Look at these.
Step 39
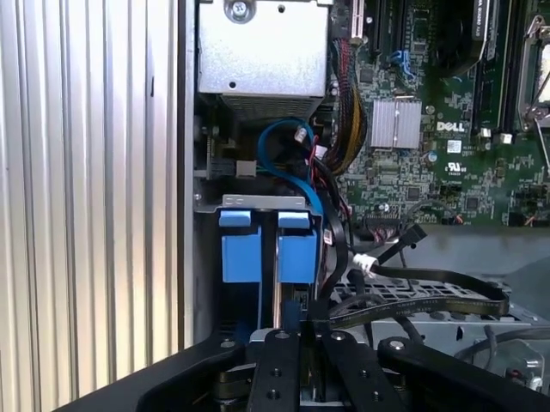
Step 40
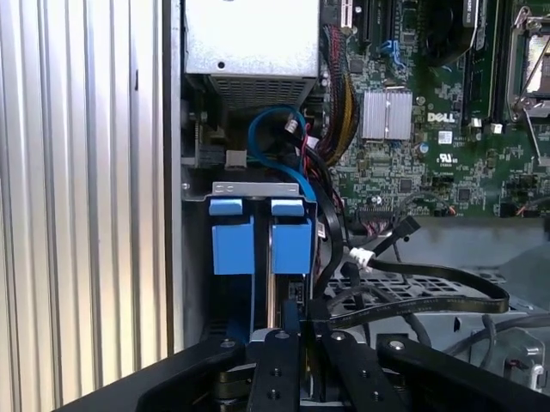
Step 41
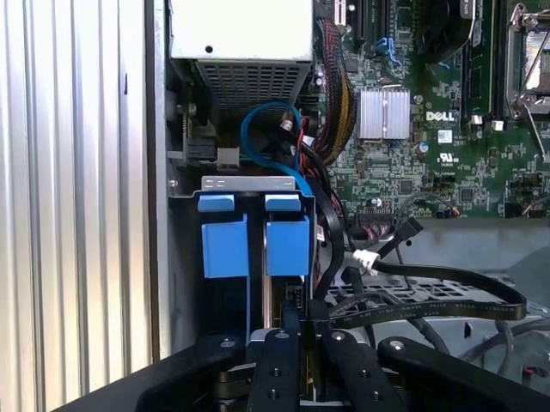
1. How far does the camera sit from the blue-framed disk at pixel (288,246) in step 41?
6.4 in
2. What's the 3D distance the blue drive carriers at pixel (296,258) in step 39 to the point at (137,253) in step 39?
8.5 in
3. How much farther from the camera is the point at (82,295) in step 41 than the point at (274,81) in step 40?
5.6 in
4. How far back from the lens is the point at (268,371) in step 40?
3.6 in
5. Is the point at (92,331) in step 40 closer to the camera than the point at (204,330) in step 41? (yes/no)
no
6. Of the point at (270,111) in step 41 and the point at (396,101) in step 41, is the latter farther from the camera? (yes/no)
yes
